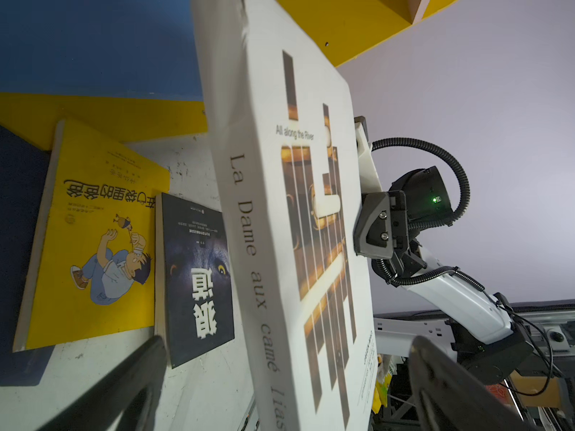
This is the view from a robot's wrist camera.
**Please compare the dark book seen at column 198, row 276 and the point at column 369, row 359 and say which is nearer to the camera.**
point at column 369, row 359

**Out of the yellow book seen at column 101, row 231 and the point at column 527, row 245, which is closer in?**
yellow book seen at column 101, row 231

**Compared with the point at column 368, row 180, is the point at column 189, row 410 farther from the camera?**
Yes

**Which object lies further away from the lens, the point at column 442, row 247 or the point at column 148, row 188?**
point at column 442, row 247

